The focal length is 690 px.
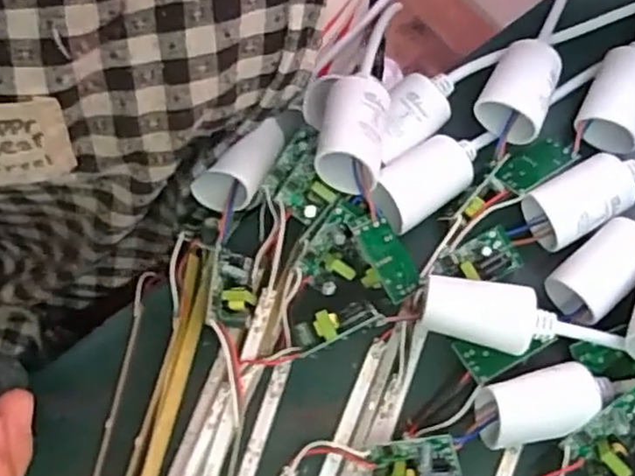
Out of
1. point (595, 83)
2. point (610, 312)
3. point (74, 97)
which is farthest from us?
point (595, 83)

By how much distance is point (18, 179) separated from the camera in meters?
0.246

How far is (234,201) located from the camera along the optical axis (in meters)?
0.302

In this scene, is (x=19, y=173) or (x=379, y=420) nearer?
(x=19, y=173)

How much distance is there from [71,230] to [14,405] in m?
0.101

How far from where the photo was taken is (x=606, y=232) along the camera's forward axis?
297 millimetres

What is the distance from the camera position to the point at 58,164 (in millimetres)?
245

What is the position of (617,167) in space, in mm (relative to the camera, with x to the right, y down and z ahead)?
(132, -31, 298)

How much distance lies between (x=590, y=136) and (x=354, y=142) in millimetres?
116

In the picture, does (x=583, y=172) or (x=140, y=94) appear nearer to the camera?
(x=140, y=94)

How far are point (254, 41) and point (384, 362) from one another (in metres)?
0.143

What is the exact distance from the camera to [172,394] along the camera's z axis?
291 millimetres

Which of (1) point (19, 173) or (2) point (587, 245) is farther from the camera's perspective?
(2) point (587, 245)

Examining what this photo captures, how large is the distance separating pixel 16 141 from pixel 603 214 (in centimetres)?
23.1

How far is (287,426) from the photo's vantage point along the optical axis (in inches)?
11.50

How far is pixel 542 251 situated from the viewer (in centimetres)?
31.1

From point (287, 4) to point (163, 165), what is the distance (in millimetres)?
75

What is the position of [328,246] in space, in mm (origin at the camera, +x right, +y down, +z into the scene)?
(5, 4, 296)

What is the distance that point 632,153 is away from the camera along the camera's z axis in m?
0.312

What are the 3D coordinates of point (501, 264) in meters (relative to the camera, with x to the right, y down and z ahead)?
(0.080, 0.012, 0.297)

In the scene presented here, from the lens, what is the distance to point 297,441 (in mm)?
290

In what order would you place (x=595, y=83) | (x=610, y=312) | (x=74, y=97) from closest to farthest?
(x=74, y=97)
(x=610, y=312)
(x=595, y=83)

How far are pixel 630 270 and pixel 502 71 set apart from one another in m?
0.106
